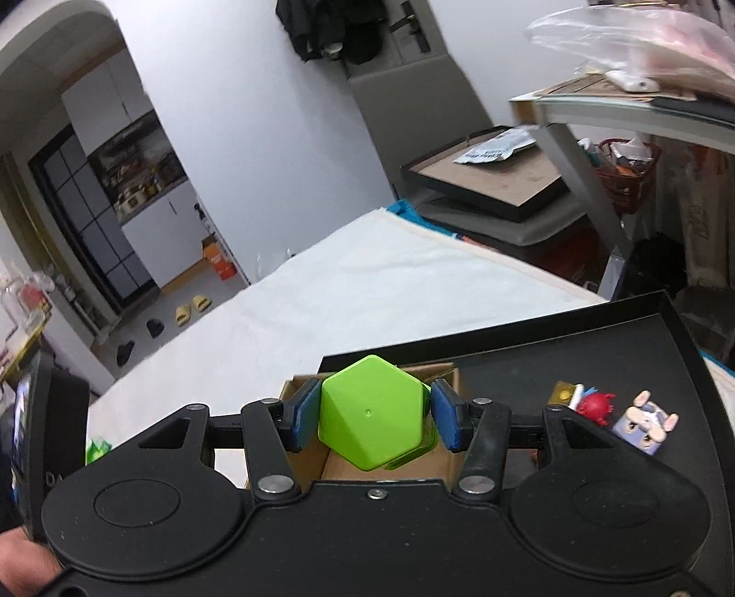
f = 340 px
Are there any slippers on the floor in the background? Yes, there are slippers on the floor near the doorway.
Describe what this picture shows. A black gripper has a bright green object between its blue-tipped fingers above an open cardboard box, with small toys in a black tray nearby and a home interior in the background.
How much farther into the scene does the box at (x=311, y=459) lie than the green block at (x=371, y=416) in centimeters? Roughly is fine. 17cm
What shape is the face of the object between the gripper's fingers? Its face is a hexagon.
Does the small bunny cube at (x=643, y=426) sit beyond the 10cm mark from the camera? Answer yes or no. yes
